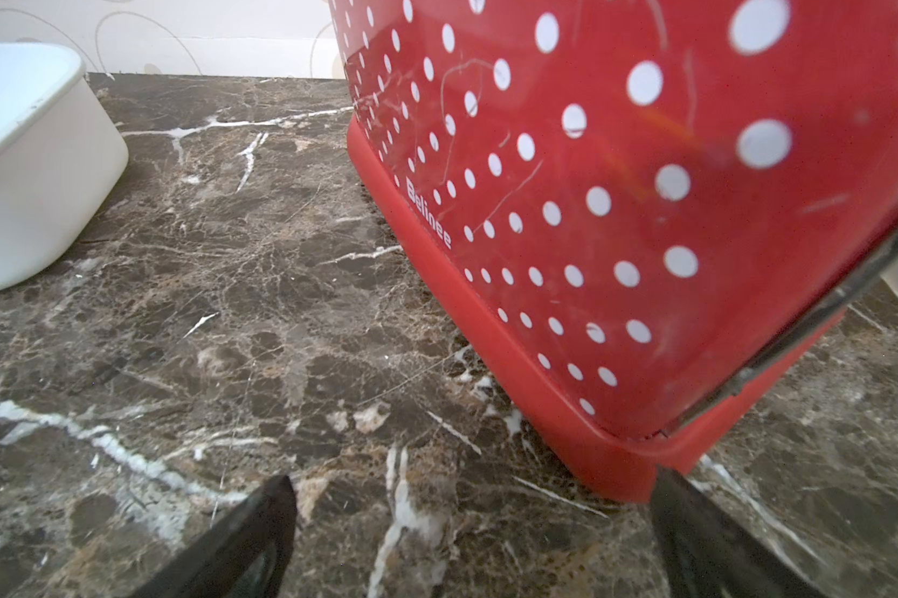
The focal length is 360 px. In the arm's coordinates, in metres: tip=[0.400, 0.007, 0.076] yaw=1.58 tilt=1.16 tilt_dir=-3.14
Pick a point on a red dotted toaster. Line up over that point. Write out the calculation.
Red dotted toaster: pixel (628, 186)
Where the gripper would land: (470, 530)
Gap right in the image ≈ 0.029 m
Gap up in the image ≈ 0.040 m
Image right, in the arm's axes = (cos(yaw), sin(yaw)) = (cos(1.58), sin(1.58)) = (-0.009, 1.000)
Image up, in the arm's axes = (-sin(yaw), cos(yaw)) = (-1.000, -0.009)
Move = gap right * image right + gap up * image up = 0.029 * (-0.009, 1.000) + 0.040 * (-1.000, -0.009) = (-0.040, 0.029) m
New position = tip + move = (0.400, 0.007) + (-0.040, 0.029) = (0.360, 0.036) m
Length of the move = sqrt((-0.040)^2 + 0.029^2) = 0.049 m
Lined up already (within 0.02 m)? 0.049 >= 0.02, so no
